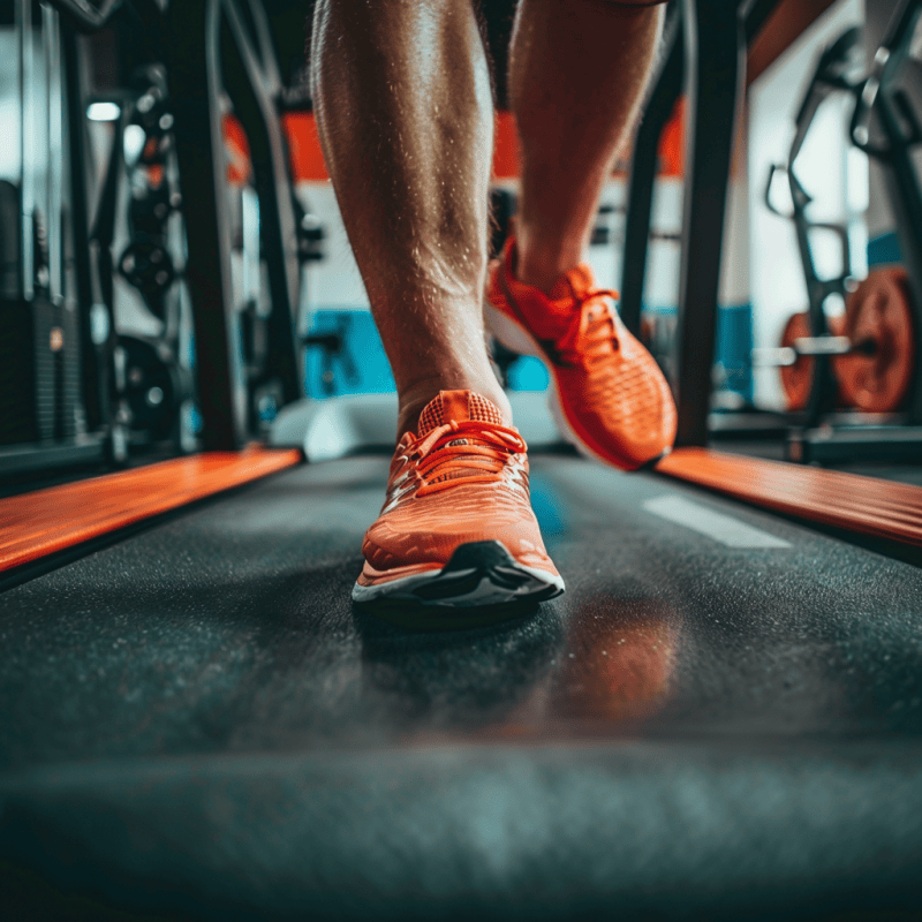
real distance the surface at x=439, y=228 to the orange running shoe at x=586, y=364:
0.187m
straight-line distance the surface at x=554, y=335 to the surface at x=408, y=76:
0.230m
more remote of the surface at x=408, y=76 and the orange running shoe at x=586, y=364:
The orange running shoe at x=586, y=364
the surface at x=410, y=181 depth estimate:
0.454m
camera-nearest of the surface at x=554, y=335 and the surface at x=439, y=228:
The surface at x=439, y=228
